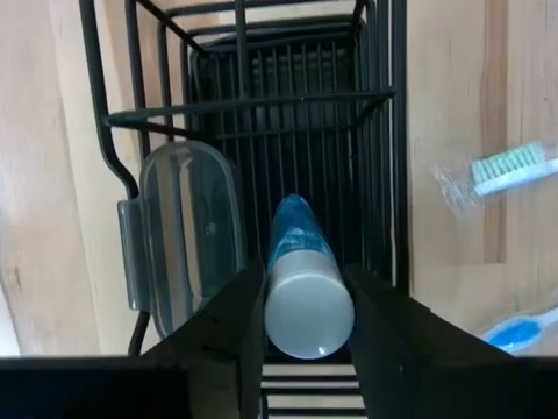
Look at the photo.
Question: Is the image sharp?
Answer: No, it's a bit soft and blurry.

Question: In terms of depth, which comes first from the camera: the spot at (293, 251) or the spot at (427, 93)?
Answer: The spot at (293, 251)

Question: How far does the spot at (550, 399) lie from the point of view of this shot? Round it.
Answer: About 4 cm

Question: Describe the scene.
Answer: A black gripper holds a blue and white tube-like item over a black wire rack on a pale wooden surface. A translucent plastic piece is attached to the left side of the rack. To the right lie a wrapped brush with pale green bristles and another blue and white item.

Question: What distance is there between the blue-tipped white tube at (305, 291) and the spot at (107, 388)? Round it.
Answer: About 5 cm

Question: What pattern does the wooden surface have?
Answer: Wood grain in light and darker strips.

Question: is the camera less than 20 cm away from the blue-tipped white tube at (305, 291)
Answer: Yes

